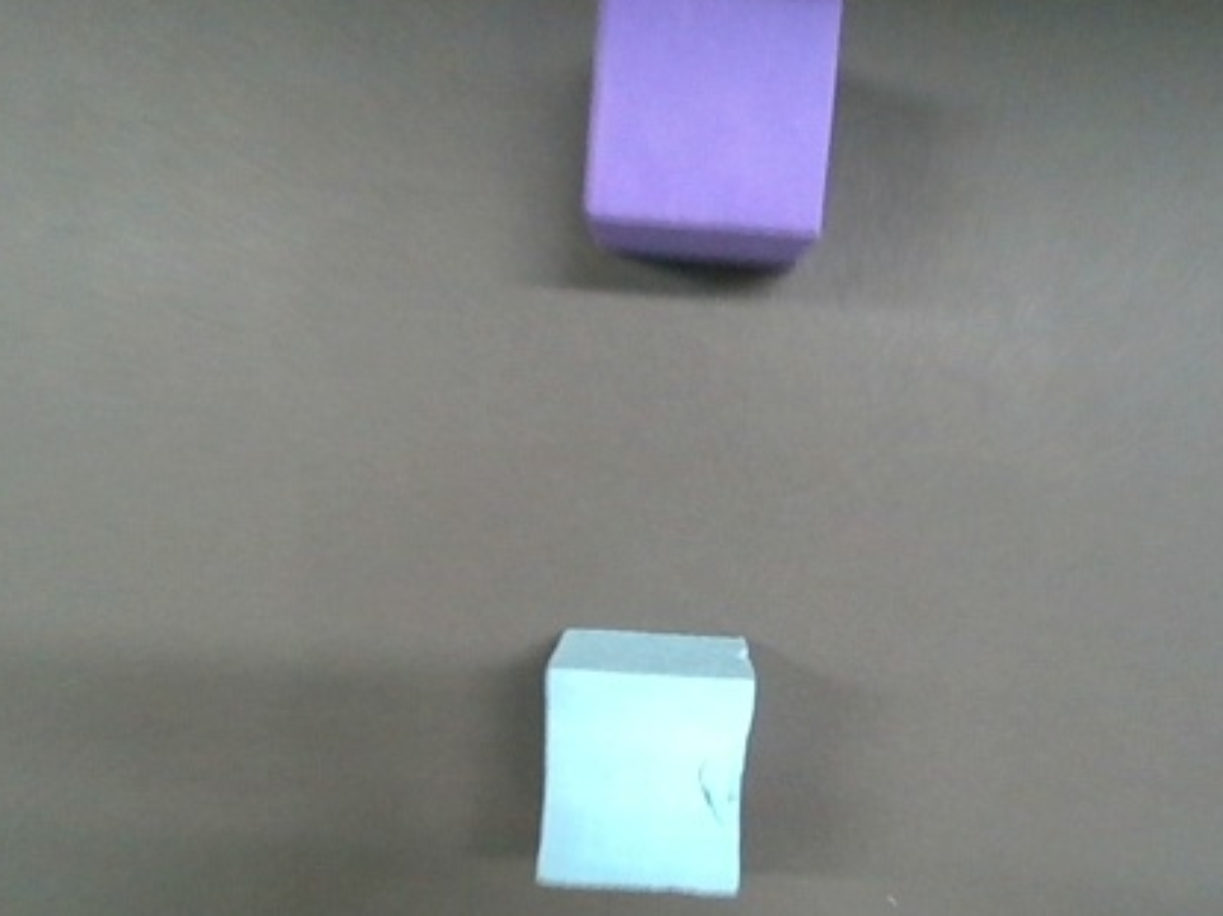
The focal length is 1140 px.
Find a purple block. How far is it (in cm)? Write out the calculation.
Location: (717, 69)
Edge pixels: (594, 107), (829, 126)
Apparent span = sqrt((829 - 594)^2 + (126 - 107)^2) = 236 px
True span ≈ 6.2 cm
Depth = focal length * true span / apparent span = 1140 * 6.2 / 236 = 29.9 cm
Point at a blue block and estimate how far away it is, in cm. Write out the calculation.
Location: (643, 708)
Edge pixels: (545, 756), (745, 767)
Apparent span = sqrt((745 - 545)^2 + (767 - 756)^2) = 200 px
True span ≈ 5.2 cm
Depth = focal length * true span / apparent span = 1140 * 5.2 / 200 = 29.6 cm
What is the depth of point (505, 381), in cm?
36.2
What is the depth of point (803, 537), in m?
0.366
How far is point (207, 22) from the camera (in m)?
0.349
